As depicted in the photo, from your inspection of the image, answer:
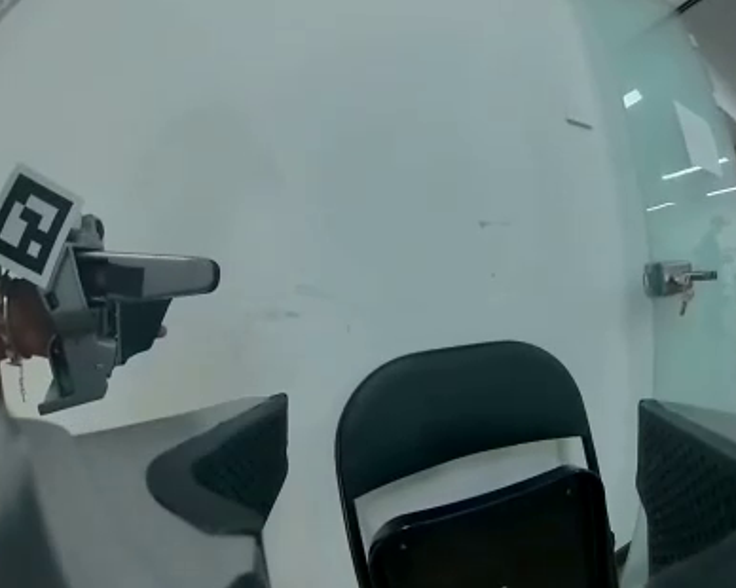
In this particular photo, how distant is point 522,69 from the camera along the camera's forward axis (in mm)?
499

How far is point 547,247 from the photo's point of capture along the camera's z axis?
507mm

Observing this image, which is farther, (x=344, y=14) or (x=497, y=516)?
(x=344, y=14)

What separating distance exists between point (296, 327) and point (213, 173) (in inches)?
11.86

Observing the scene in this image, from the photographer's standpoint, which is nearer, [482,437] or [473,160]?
[482,437]

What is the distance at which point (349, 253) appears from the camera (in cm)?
48.8

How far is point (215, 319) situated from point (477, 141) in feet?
1.903

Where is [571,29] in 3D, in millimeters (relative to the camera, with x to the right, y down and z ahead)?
(553, -811, 502)

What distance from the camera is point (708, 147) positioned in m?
0.432

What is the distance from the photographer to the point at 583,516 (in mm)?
359

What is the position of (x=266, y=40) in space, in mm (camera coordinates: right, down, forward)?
(-243, -499, 473)

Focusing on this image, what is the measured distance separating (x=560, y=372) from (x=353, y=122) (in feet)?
2.006

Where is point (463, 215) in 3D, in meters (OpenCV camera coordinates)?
(0.174, -0.148, 0.498)

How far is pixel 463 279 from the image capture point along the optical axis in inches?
19.62

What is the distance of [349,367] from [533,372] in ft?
1.072

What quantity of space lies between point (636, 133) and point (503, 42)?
0.482 metres

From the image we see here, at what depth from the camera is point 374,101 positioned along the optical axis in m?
0.487

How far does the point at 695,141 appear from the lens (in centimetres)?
43.2

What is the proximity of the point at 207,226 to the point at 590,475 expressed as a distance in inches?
30.40

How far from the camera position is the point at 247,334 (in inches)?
18.85

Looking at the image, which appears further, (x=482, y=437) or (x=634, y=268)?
(x=634, y=268)
